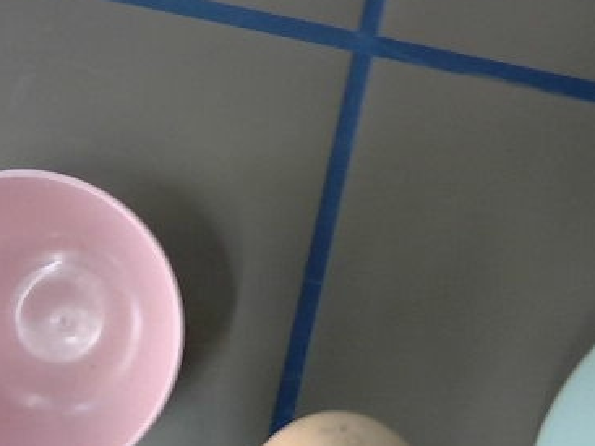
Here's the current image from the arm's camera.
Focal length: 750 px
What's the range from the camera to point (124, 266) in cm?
34.2

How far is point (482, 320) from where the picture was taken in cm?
35.8

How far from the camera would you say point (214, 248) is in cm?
35.9

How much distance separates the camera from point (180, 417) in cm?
35.7

